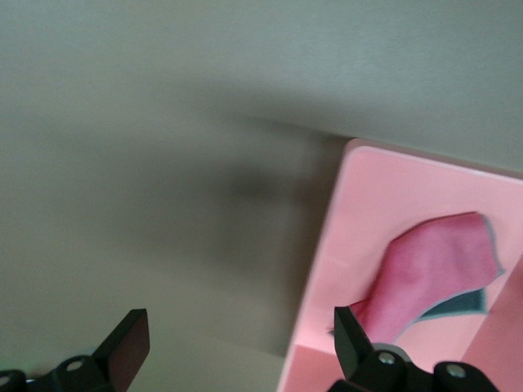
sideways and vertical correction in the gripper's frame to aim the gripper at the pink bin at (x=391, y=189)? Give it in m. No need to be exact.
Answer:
It's 0.16 metres to the right and 0.05 metres up.
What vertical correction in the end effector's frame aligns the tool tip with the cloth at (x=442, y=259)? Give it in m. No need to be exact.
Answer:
The up/down offset of the cloth at (x=442, y=259) from the tool axis, in the gripper's own frame, is 0.04 metres down.
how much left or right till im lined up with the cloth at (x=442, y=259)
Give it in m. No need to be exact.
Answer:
0.22 metres to the right.
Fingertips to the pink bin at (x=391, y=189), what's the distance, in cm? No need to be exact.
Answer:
It measures 25 centimetres.
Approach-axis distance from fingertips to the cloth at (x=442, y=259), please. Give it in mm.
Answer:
200 millimetres.
